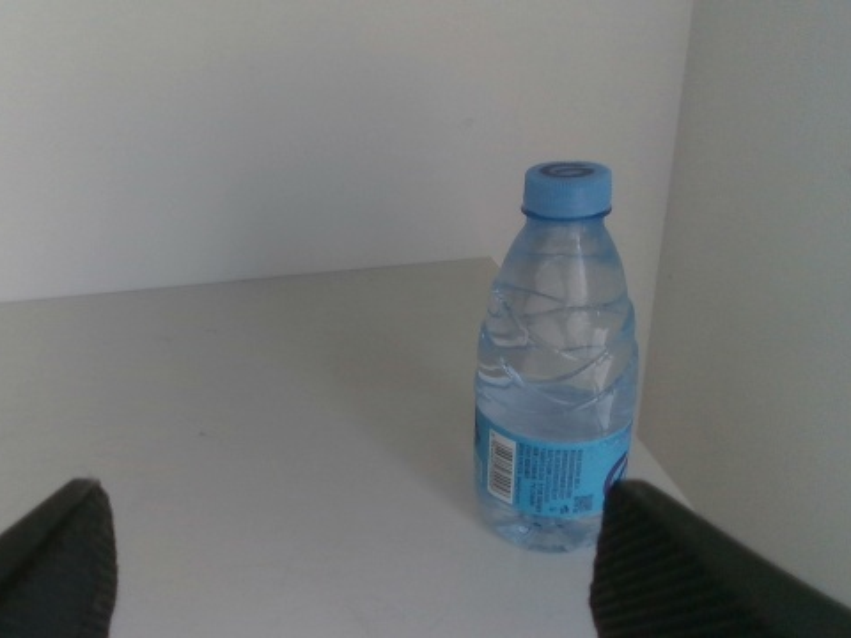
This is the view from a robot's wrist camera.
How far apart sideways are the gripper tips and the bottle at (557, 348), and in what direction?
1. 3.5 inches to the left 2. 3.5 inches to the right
2
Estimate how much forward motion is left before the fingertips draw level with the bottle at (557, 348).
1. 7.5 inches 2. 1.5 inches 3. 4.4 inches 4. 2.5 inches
1
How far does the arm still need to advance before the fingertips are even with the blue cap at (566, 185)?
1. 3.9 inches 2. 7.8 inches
2
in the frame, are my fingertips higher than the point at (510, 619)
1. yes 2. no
1
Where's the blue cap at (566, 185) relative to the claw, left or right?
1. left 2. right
2
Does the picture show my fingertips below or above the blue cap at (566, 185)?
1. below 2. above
1
